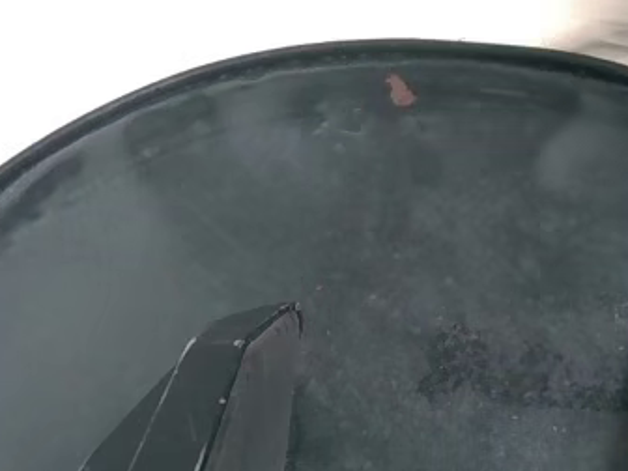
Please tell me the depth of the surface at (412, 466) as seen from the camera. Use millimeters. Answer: Roughly 99 mm from the viewpoint.
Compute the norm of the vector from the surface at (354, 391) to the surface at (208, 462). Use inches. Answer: Approximately 1.7 in.
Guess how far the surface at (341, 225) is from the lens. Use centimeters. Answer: I'd say 12.7 cm.
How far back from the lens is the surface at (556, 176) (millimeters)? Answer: It's roughly 126 mm from the lens.
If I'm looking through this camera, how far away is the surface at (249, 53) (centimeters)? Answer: Somewhere near 15.8 cm.
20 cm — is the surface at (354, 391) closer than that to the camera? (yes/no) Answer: yes
